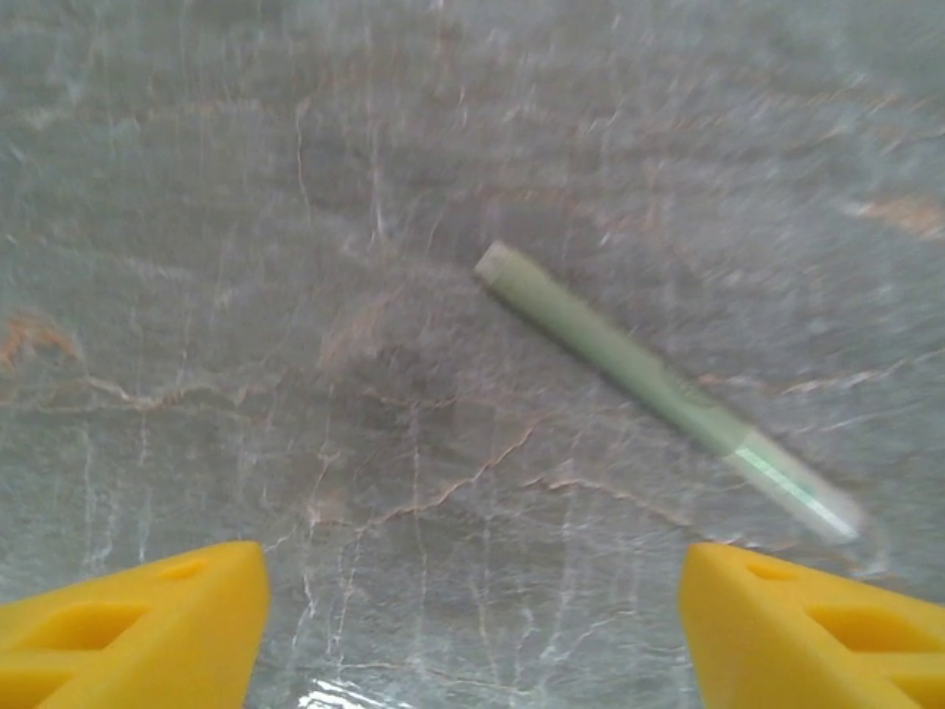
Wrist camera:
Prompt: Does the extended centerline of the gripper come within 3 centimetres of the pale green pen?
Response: no

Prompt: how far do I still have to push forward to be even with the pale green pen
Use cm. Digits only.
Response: 6.8

